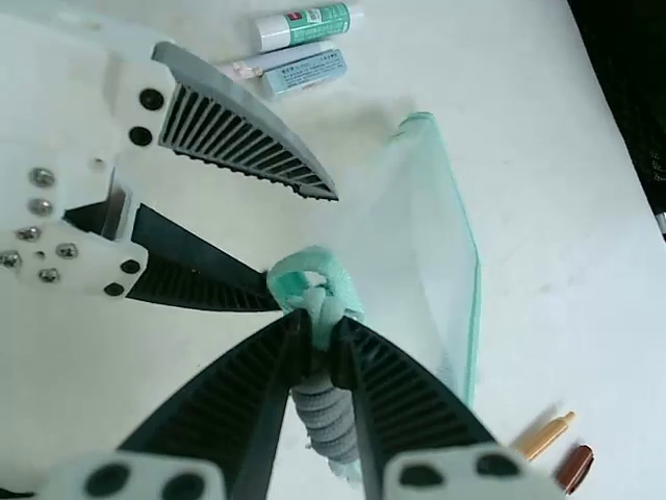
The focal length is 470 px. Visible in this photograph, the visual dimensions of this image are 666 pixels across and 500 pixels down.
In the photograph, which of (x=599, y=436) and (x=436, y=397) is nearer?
(x=436, y=397)

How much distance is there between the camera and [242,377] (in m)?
0.103

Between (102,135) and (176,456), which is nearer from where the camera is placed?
(176,456)

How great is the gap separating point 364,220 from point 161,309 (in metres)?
0.149

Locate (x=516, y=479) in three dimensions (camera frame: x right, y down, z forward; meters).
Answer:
(0.027, 0.036, 0.074)

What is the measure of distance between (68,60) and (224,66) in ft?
0.702

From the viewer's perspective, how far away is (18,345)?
0.845ft

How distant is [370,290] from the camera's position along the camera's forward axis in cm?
33.6

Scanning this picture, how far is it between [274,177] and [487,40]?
32.0cm

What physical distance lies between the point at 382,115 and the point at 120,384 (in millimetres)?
253

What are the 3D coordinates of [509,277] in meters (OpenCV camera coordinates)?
(0.135, 0.022, 0.387)

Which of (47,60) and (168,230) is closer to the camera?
(47,60)

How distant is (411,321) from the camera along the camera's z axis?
13.69 inches

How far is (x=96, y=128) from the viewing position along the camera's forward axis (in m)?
0.117

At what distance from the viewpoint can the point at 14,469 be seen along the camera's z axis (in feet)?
0.828

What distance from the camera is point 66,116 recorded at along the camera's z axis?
4.44 inches

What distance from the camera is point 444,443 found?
0.085 metres

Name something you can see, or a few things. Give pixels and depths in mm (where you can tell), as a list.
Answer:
- grey cord [325,411]
- translucent green pouch [423,224]: 360 mm
